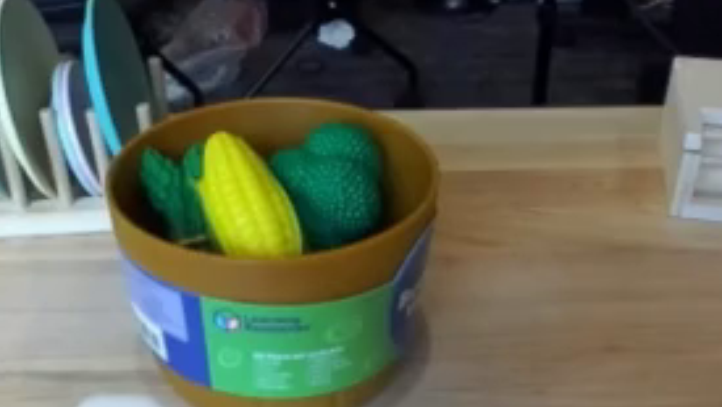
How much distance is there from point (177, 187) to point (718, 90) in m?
0.337

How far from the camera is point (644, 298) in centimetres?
49.0

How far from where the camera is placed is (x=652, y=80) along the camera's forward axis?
1648 millimetres

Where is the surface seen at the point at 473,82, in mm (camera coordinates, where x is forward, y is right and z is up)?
(2866, 331, 352)

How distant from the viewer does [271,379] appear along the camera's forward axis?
14.95 inches

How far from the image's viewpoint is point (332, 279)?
0.353 m

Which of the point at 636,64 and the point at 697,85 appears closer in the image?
the point at 697,85

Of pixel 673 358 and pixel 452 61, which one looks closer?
pixel 673 358

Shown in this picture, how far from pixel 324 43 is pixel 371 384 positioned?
2.754 meters

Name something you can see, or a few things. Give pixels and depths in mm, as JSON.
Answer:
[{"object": "ridged yellow vegetable", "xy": [245, 192], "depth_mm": 383}]

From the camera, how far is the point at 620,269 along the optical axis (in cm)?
51.1

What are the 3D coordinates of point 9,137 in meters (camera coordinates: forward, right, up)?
(0.497, -0.183, 0.034)

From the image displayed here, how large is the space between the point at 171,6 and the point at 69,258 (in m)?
2.442

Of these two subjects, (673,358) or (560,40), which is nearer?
(673,358)

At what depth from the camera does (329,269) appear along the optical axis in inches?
13.78

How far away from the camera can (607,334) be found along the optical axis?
1.519 ft

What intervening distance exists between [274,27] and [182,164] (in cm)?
280.9

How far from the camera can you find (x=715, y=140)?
55.6 cm
